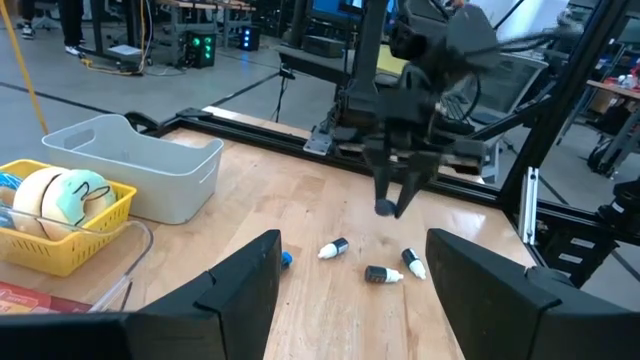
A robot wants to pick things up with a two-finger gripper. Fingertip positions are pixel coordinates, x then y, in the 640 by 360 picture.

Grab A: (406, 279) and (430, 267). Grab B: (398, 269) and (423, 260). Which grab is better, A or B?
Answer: B

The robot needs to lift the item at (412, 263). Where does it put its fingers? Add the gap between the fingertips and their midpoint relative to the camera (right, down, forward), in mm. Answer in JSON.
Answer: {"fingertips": [[400, 265], [423, 264]], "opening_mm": 38, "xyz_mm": [126, 116, 455]}

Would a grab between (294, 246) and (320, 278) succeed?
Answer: No

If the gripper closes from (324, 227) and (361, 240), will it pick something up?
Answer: No

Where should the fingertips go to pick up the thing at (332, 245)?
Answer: [[324, 242], [342, 259]]

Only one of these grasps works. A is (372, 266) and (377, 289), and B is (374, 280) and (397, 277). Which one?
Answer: A

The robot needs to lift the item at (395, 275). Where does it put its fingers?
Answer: [[376, 262], [390, 294]]

